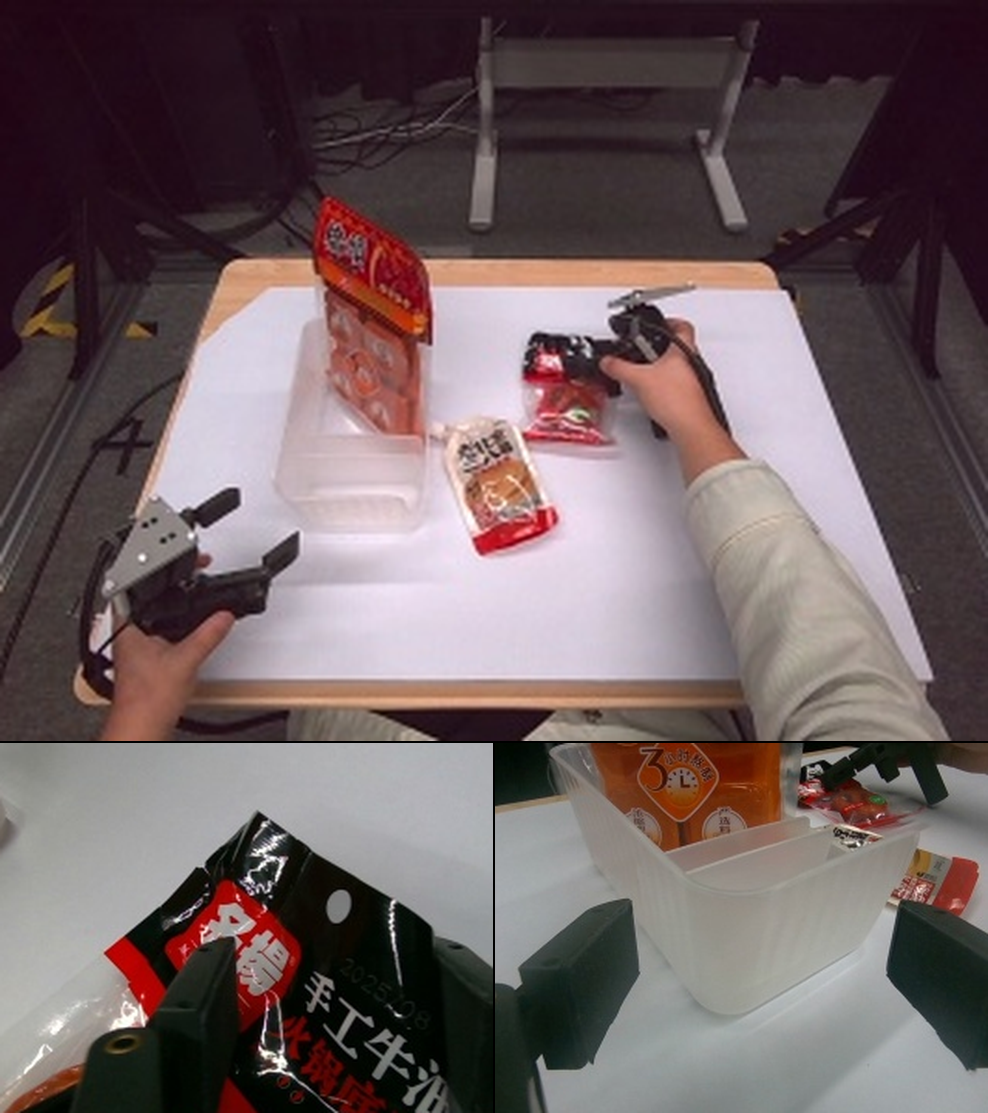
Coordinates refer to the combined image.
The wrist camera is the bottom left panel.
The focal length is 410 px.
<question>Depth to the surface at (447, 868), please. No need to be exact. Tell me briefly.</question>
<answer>Around 12 cm.</answer>
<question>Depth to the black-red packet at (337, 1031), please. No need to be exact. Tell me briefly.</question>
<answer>Around 8 cm.</answer>
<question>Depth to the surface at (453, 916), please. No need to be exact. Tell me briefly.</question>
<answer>Around 11 cm.</answer>
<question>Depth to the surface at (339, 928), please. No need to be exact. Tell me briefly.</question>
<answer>Around 9 cm.</answer>
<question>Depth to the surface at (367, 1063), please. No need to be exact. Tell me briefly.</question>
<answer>Around 8 cm.</answer>
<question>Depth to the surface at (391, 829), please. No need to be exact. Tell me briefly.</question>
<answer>Around 14 cm.</answer>
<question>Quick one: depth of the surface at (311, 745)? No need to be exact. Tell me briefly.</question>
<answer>19 cm, roughly.</answer>
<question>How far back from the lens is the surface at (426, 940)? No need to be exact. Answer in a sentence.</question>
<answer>Its depth is about 7 cm.</answer>
